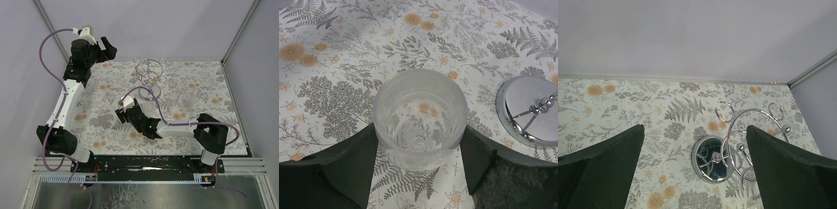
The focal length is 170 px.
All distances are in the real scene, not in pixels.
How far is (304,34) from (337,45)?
0.254 feet

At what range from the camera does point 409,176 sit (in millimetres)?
261

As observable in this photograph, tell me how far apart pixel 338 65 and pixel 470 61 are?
0.271 metres

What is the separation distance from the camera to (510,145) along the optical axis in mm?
297

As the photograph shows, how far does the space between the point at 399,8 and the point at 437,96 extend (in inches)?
13.92

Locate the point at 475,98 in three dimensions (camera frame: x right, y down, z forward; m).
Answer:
(0.107, -0.014, 0.328)

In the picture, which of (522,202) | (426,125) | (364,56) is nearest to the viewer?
(522,202)

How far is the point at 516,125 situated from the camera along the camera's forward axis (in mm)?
296

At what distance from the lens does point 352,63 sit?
13.26 inches

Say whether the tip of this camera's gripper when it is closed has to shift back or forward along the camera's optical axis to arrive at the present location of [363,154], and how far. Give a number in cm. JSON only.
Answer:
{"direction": "back", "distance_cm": 4.0}

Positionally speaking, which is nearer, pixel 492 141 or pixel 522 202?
pixel 522 202

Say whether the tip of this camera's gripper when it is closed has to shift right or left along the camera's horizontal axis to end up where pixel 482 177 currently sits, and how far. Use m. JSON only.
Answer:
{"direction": "right", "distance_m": 0.035}

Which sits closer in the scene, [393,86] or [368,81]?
[393,86]

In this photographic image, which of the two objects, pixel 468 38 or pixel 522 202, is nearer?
pixel 522 202

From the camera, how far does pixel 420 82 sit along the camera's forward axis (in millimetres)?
149

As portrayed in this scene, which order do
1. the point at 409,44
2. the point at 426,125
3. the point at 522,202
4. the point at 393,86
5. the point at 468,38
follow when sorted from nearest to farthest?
the point at 522,202 < the point at 393,86 < the point at 426,125 < the point at 409,44 < the point at 468,38

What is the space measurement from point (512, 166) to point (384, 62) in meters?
0.320

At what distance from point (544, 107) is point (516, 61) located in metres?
0.130

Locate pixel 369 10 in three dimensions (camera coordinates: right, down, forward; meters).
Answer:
(-0.120, -0.229, 0.402)

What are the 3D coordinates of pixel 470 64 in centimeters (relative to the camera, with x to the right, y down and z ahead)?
(10.7, -9.0, 36.2)

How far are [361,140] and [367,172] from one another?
27mm

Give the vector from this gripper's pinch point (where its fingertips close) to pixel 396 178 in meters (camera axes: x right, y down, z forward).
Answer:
(-0.036, 0.091, 0.110)

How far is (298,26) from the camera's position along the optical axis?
0.363m

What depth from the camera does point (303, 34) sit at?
13.99 inches

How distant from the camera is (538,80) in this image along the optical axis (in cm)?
33.4

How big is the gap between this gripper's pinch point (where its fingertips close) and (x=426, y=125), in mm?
23

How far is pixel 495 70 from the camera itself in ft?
1.182
